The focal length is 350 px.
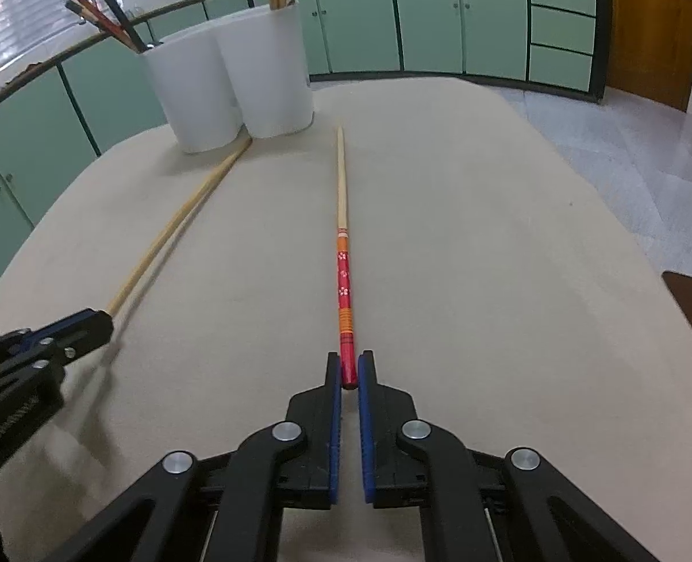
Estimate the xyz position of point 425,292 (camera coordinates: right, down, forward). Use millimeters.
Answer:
(36, 5, 158)

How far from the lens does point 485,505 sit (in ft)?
0.208

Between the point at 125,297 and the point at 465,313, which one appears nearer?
the point at 465,313

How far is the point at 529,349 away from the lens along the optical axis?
0.425 ft

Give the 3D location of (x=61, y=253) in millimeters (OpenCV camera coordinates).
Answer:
(-260, -22, 244)

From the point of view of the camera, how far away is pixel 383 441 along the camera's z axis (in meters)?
0.078

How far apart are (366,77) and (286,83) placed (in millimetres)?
1999

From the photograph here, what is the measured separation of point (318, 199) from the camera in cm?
21.9

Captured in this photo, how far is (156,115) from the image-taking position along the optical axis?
136.8 centimetres

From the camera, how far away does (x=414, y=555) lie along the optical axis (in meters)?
0.087

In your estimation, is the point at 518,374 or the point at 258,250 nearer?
the point at 518,374

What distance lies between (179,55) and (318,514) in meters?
0.322

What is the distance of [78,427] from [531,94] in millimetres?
2119

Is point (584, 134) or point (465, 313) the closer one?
point (465, 313)

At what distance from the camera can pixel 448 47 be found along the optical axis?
5.208ft

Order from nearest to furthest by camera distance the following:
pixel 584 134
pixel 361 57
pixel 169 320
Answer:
pixel 169 320 → pixel 584 134 → pixel 361 57

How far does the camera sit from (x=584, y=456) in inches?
3.75

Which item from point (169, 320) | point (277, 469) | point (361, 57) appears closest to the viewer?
point (277, 469)

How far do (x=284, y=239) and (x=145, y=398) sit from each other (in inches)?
4.53

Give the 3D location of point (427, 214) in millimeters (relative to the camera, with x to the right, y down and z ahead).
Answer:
(46, -37, 194)

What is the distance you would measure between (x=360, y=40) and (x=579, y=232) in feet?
6.876

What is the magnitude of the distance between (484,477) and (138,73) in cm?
178.5

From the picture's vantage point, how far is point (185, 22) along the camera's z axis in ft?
4.316
